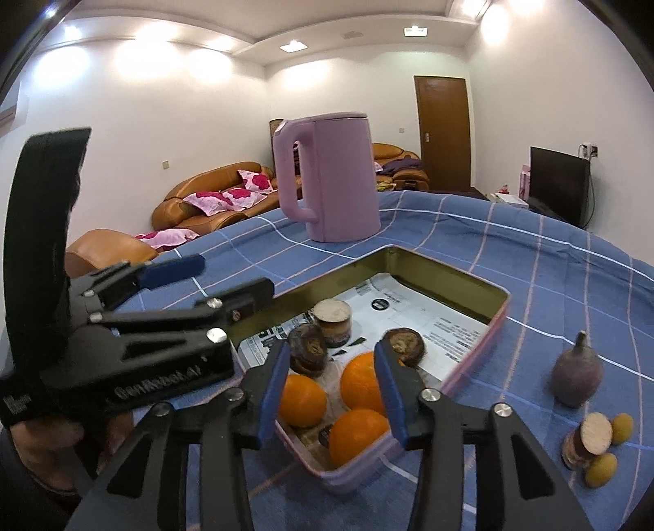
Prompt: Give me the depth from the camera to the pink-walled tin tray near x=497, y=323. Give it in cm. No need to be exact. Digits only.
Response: 15

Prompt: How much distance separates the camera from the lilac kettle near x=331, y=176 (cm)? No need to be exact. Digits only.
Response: 36

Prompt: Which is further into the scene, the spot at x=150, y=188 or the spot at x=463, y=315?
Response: spot at x=150, y=188

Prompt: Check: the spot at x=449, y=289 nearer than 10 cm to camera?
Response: no

